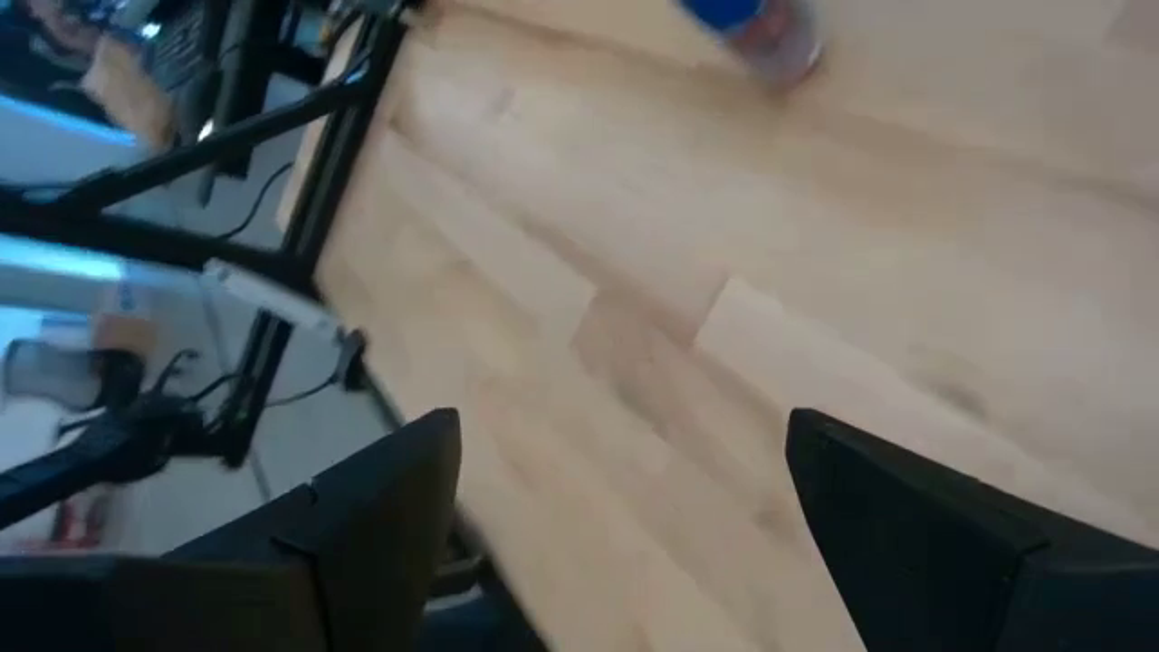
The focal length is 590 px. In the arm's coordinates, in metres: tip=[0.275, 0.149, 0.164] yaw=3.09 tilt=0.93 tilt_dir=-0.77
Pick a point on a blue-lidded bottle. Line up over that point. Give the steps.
Blue-lidded bottle: pixel (766, 28)
Where the gripper would land: (922, 438)
Error right in the picture ≈ -0.030 m
Error up in the picture ≈ 0.177 m
Picture right, in the arm's axes = (cos(yaw), sin(yaw)) = (cos(3.09), sin(3.09)) = (-0.999, 0.052)
Picture up, in the arm's axes = (-sin(yaw), cos(yaw)) = (-0.052, -0.999)
Move = error right × picture right + error up × picture up = -0.030 × (-0.999, 0.052) + 0.177 × (-0.052, -0.999) = (0.021, -0.178) m
Goal = tip + move = (0.275, 0.149) + (0.021, -0.178) = (0.296, -0.029) m
Distance to move = √(0.021² + (-0.178)²) = 0.179 m
Already lined up (within 0.02 m)? 0.179 ≥ 0.02, so no
